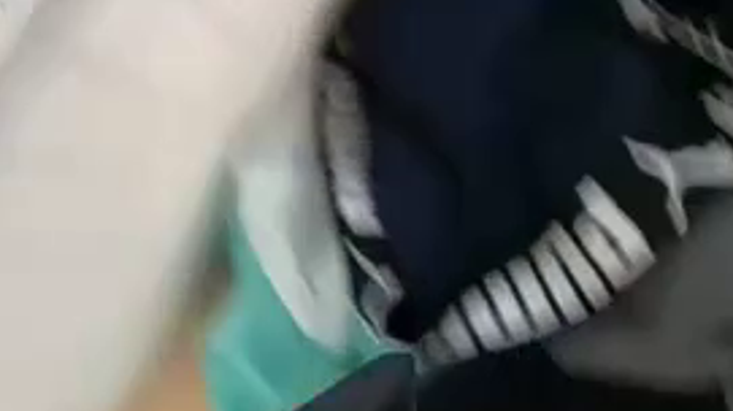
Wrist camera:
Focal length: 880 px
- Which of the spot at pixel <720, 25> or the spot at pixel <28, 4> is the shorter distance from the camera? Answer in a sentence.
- The spot at pixel <28, 4> is closer.
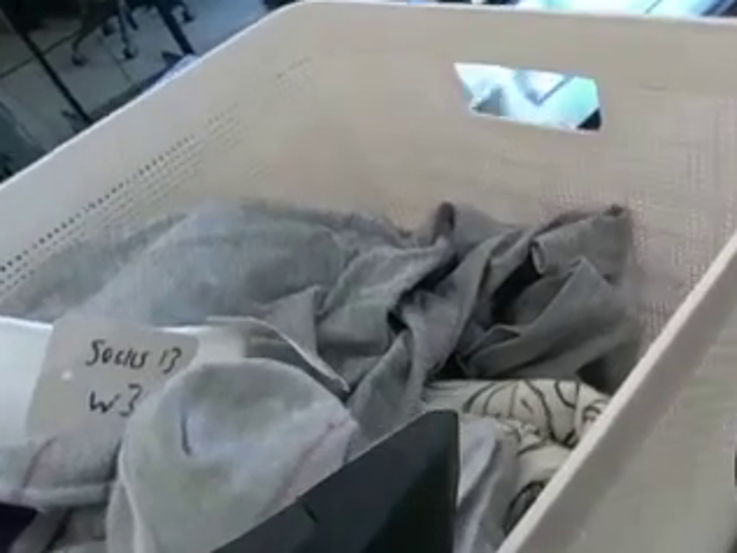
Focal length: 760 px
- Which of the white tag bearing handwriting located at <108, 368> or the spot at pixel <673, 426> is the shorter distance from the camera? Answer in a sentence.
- The spot at pixel <673, 426> is closer.
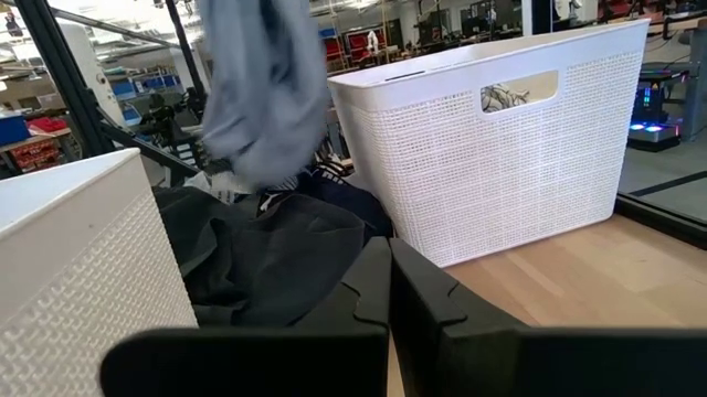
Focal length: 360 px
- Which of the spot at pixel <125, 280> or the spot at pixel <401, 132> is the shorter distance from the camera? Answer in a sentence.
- The spot at pixel <125, 280> is closer.
